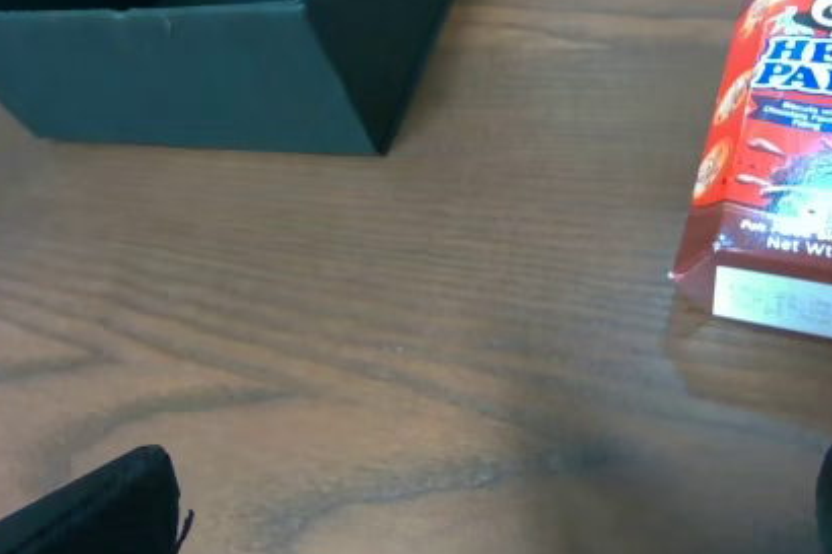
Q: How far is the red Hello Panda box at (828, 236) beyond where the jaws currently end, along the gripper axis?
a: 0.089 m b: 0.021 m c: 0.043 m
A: a
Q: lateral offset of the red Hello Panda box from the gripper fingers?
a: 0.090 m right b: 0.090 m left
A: a
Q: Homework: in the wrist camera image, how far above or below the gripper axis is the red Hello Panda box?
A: 0.003 m up
